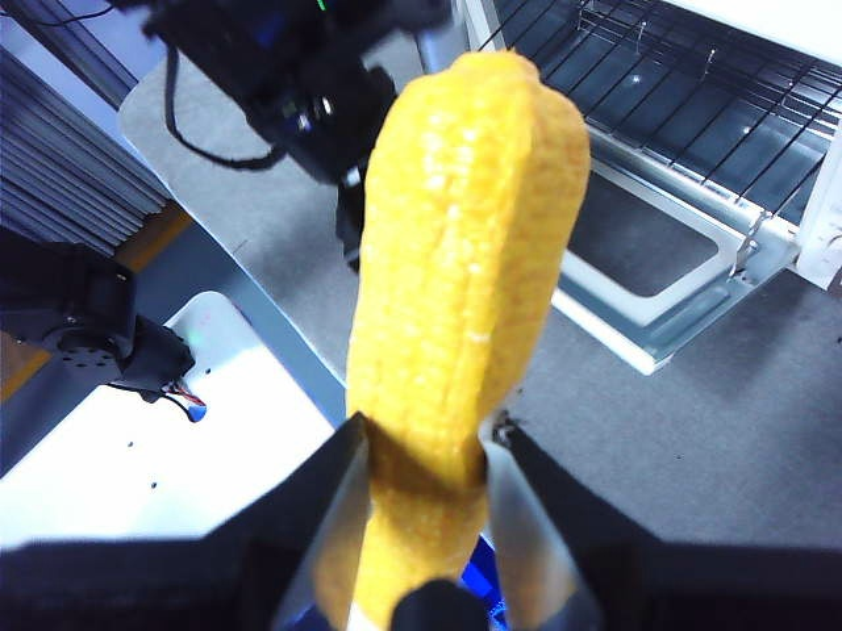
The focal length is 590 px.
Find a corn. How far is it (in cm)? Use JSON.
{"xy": [463, 276], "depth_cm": 10.1}
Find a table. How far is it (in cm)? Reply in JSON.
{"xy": [737, 435], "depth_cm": 38.7}
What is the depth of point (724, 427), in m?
0.391
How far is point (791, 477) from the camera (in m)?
0.368
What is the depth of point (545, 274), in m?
0.108
